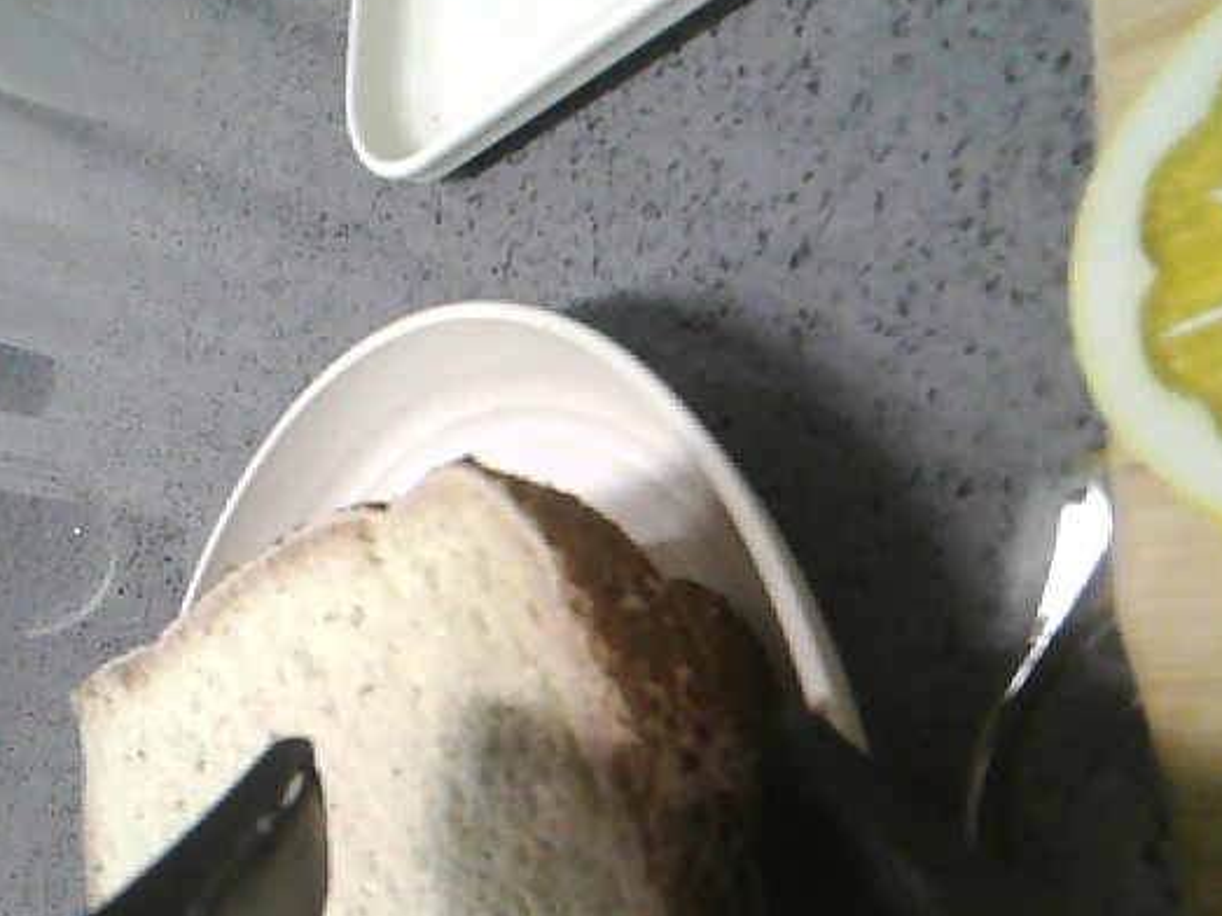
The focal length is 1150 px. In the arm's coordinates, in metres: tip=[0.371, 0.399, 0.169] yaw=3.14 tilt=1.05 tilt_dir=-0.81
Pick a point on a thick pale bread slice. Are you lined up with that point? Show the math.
Thick pale bread slice: pixel (529, 711)
Where the gripper would land, going straight down: (561, 812)
Gap right in the image ≈ -0.004 m
Gap up in the image ≈ 0.010 m
Image right, in the arm's axes = (cos(yaw), sin(yaw)) = (cos(3.14), sin(3.14)) = (-1.000, 0.002)
Image up, in the arm's axes = (-sin(yaw), cos(yaw)) = (-0.002, -1.000)
Move = gap right × image right + gap up × image up = -0.004 × (-1.000, 0.002) + 0.010 × (-0.002, -1.000) = (0.004, -0.010) m
Target = tip + move = (0.371, 0.399) + (0.004, -0.010) = (0.375, 0.389) m
Distance to move = √(0.004² + (-0.010)²) = 0.011 m
Lined up (within 0.02 m)? 0.011 < 0.02, so yes
